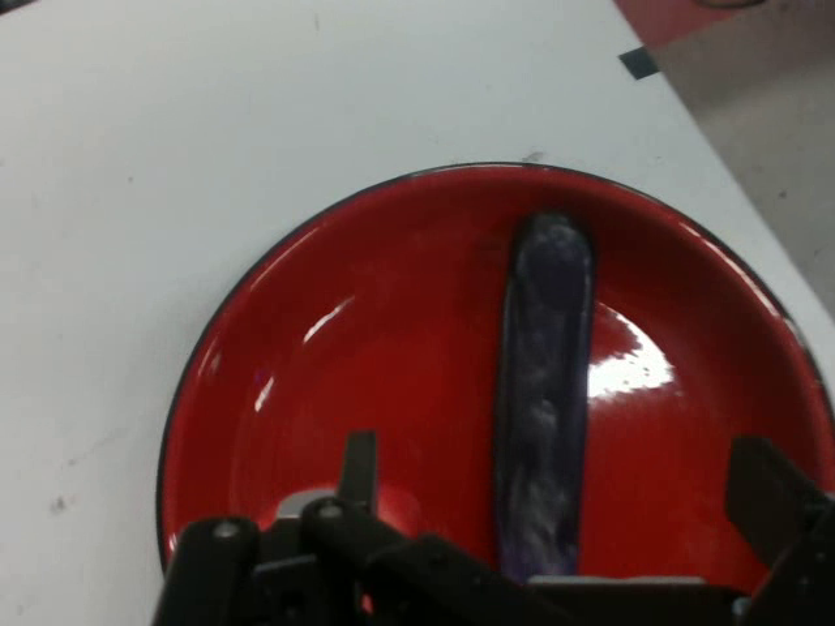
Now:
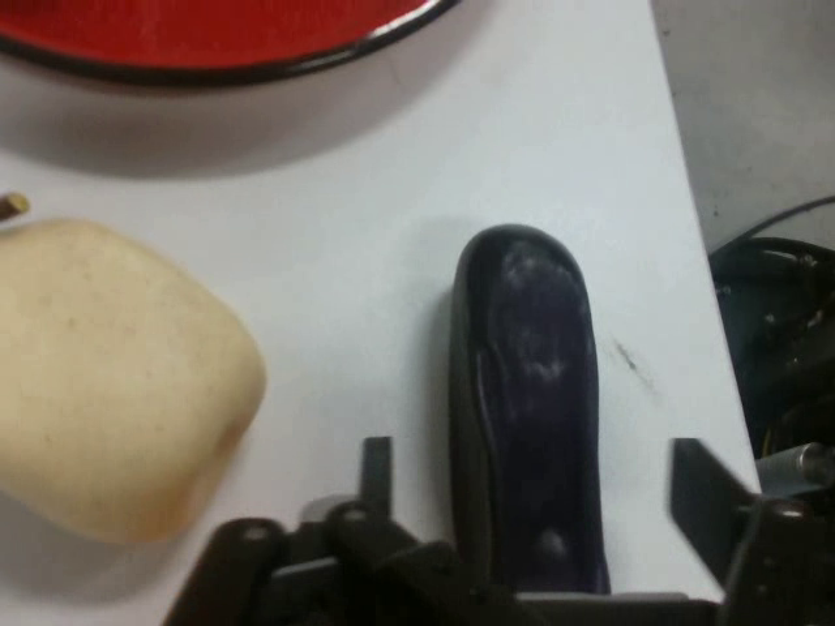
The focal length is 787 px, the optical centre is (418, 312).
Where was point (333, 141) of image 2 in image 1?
out of view
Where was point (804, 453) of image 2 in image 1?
out of view
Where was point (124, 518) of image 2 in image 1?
out of view
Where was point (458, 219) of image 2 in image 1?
out of view
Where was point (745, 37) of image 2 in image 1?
out of view
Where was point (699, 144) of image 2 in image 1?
out of view
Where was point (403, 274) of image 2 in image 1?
out of view
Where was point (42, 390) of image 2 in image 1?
out of view
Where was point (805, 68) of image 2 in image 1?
out of view
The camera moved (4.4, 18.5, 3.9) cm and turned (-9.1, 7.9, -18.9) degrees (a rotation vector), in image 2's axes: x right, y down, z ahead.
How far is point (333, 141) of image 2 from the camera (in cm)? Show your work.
In image 1: out of view, so can't triangulate
Depth by eye ≈ 26.3 cm
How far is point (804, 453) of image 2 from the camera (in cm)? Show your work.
In image 1: out of view, so can't triangulate
Depth by eye ≈ 56.7 cm
